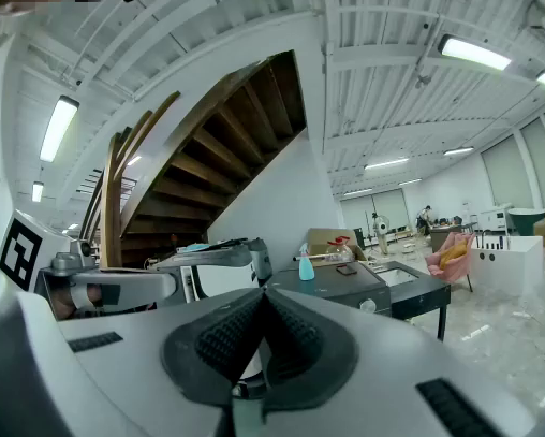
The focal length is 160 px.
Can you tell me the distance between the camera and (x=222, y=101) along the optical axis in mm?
983

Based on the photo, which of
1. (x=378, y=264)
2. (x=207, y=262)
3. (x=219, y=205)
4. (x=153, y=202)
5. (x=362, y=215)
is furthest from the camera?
(x=362, y=215)

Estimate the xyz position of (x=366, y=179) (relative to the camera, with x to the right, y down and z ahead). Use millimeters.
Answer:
(2956, -1180, 4548)

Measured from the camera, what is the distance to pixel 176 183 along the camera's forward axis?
1.418 metres

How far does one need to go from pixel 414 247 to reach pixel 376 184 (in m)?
2.420

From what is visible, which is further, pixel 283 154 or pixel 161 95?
pixel 283 154

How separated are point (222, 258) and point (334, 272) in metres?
0.691

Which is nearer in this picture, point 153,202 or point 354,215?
point 153,202

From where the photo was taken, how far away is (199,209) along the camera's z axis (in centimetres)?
205.7

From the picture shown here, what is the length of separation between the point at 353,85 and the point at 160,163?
7.397 ft

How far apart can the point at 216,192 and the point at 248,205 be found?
0.487 m

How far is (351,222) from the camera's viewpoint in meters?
5.279

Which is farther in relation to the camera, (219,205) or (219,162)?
(219,205)

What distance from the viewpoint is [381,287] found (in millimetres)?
559

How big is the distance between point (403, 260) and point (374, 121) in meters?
3.794

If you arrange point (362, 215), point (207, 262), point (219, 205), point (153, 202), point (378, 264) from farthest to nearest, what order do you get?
point (362, 215) → point (219, 205) → point (378, 264) → point (153, 202) → point (207, 262)

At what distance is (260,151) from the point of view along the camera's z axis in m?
2.056

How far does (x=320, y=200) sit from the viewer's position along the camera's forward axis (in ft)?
7.211

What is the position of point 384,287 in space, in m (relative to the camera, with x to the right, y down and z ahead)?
(0.453, 0.284, 0.556)

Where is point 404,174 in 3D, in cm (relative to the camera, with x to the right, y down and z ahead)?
(417.3, -131.5, 410.8)

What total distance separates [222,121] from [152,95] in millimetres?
669

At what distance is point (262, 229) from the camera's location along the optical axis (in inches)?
87.94

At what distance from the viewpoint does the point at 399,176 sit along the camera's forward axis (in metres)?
4.153
